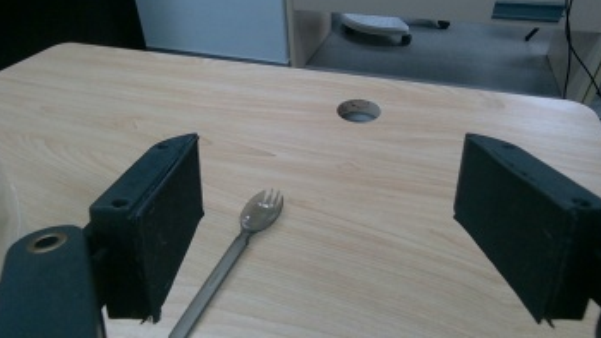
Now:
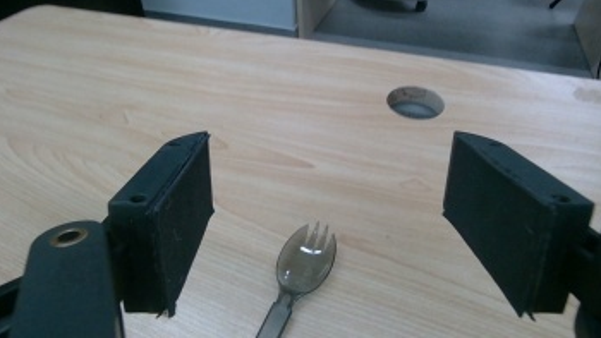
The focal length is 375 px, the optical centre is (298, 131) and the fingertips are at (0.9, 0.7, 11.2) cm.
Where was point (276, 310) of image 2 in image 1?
[237, 243]
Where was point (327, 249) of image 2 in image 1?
[277, 205]
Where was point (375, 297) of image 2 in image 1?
[307, 235]
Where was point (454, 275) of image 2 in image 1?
[366, 221]
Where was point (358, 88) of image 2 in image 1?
[316, 101]
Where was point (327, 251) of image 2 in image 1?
[277, 206]
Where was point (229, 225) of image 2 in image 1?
[209, 194]
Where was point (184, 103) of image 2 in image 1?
[180, 114]
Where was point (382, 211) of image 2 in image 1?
[321, 183]
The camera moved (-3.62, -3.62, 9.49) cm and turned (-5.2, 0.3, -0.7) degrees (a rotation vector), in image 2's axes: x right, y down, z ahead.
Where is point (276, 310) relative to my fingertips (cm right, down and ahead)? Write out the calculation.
Same point in image 1: (237, 243)
Lens distortion: small
With the camera's turn undone = (237, 243) rotated by (5.2, -0.3, 0.7) degrees = (235, 206)
Shift in y = 206 - 310 = -104 px
Pixels from centre = 206 - 131 = 75 px
Depth = (focal length · move down - pixels from centre · move ahead) / shift = (375 · (-3.62) - 75 · 9.49) / (-104) = (-1357.5 - 711.75) / (-104) = -2069.25 / (-104) = 19.9 cm
Right of the camera = (x - centre x) · depth / focal length = (276 - 298) · 19.9 / 375 = -1.2 cm
Down from the camera = (y - centre y) · depth / focal length = (310 - 131) · 19.9 / 375 = 9.5 cm
From the fingertips = (right, down, depth) - fingertips = (-1.2, 9.5, 19.9) - (0.9, 0.7, 11.2) = (-2.1, 8.8, 8.7) cm
Is that point where the fingertips would close? no
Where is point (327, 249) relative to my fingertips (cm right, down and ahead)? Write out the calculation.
Same point in image 1: (277, 205)
Lens distortion: small
With the camera's turn undone = (277, 205) rotated by (5.2, -0.3, 0.7) degrees = (275, 170)
Shift in y = 170 - 249 = -79 px
Pixels from centre = 170 - 131 = 39 px
Depth = (focal length · move down - pixels from centre · move ahead) / shift = (375 · (-3.62) - 39 · 9.49) / (-79) = (-1357.5 - 370.11) / (-79) = -1727.61 / (-79) = 21.9 cm
Right of the camera = (x - centre x) · depth / focal length = (327 - 298) · 21.9 / 375 = 1.7 cm
Down from the camera = (y - centre y) · depth / focal length = (249 - 131) · 21.9 / 375 = 6.9 cm
From the fingertips = (right, down, depth) - fingertips = (1.7, 6.9, 21.9) - (0.9, 0.7, 11.2) = (0.8, 6.2, 10.7) cm
Is that point where the fingertips would close? no
